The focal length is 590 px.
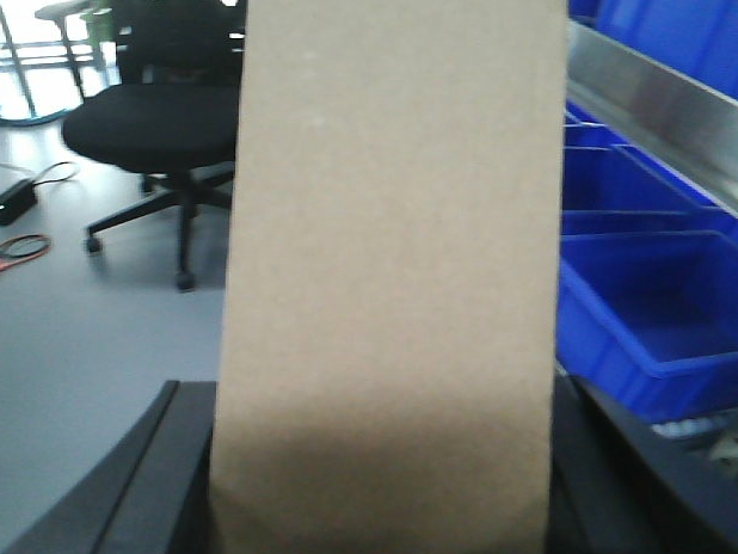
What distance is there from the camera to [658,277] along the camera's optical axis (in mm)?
1281

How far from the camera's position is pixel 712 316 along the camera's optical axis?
127.2 cm

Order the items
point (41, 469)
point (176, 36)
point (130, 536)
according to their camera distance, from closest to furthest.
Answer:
point (130, 536) → point (41, 469) → point (176, 36)

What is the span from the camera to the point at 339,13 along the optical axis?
8.3cm

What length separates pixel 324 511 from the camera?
0.08 meters

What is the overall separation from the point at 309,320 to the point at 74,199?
222.1cm

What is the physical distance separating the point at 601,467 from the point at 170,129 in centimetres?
162.7

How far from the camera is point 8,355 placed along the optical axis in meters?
1.47

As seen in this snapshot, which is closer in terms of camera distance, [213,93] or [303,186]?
[303,186]

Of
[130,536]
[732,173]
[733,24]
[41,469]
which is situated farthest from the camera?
[41,469]

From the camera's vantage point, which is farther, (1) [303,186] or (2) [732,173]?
(2) [732,173]

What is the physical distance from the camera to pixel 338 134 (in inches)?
3.19

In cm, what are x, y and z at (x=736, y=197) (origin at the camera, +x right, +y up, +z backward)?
(39.6, 8.6, -64.6)

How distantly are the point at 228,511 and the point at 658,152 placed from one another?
803mm

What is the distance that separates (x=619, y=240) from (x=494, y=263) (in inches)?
47.03

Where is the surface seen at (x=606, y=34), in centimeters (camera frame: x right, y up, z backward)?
(31.2, 32.1, -78.1)

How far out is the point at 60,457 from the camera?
125.9 cm

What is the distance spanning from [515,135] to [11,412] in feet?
5.06

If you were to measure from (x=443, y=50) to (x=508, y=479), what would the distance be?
59mm

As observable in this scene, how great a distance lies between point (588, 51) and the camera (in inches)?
33.92

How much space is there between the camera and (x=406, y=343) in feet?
0.26

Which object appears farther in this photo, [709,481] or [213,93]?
[213,93]

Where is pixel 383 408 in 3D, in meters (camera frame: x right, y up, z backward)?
(0.002, -0.017, -0.079)
